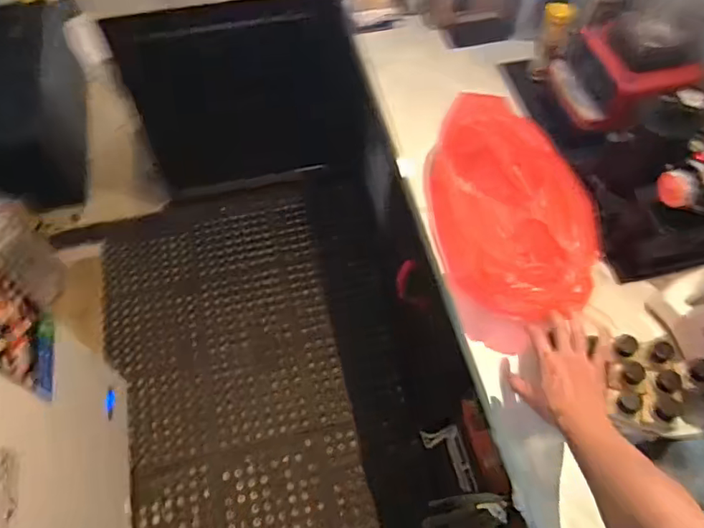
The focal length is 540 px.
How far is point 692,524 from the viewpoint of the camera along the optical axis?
16.89 inches

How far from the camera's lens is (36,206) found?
1.886 metres

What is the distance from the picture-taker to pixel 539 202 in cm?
91.7

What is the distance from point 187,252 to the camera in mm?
1842

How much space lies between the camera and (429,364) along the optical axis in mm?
1532

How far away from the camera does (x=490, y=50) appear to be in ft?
4.002

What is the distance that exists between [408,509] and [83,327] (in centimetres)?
112.3

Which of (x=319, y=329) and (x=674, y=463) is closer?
(x=674, y=463)

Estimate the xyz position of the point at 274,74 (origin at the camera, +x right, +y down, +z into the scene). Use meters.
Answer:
(-0.239, -0.580, 1.649)

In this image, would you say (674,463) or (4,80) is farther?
(4,80)

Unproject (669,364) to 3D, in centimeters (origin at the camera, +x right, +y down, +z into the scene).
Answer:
(48.0, 15.2, 81.0)

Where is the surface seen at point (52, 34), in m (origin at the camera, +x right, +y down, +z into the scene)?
(-1.015, -0.777, 1.822)

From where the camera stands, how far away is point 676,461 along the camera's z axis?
69.2cm

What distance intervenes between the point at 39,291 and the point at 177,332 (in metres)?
0.424

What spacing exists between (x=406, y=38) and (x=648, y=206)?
2.368ft

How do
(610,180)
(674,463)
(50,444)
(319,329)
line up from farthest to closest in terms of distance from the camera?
1. (319,329)
2. (50,444)
3. (610,180)
4. (674,463)

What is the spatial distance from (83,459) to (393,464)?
2.721 feet

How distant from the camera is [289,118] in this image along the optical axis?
5.627 feet

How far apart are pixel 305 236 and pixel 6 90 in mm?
1071

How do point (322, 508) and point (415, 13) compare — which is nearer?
point (415, 13)

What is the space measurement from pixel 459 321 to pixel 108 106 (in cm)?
172.4

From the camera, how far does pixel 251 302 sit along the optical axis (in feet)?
5.867

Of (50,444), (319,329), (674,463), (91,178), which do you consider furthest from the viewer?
(91,178)
